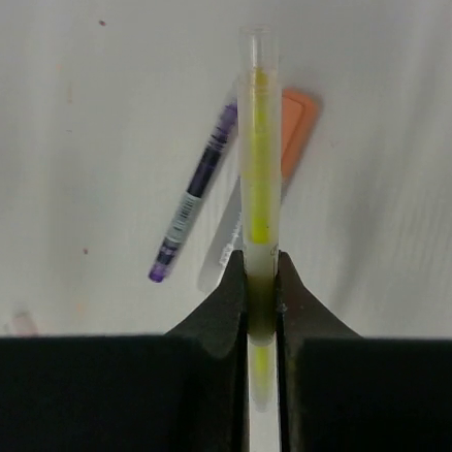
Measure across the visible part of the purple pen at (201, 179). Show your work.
Real size: about 11.2 cm
Edge pixels: (156, 280), (236, 103)
Size in pixels = sqrt((236 - 156)^2 + (280 - 103)^2) = 194 px
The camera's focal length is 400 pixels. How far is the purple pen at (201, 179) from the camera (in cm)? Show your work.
Distance = focal length * real size / size in pixels = 400 * 11.2 / 194 = 23.1 cm
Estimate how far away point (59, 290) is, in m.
0.261
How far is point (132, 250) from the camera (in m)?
0.244
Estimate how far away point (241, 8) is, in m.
0.210
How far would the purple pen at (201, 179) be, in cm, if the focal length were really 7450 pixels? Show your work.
Distance = focal length * real size / size in pixels = 7450 * 11.2 / 194 = 430.1 cm
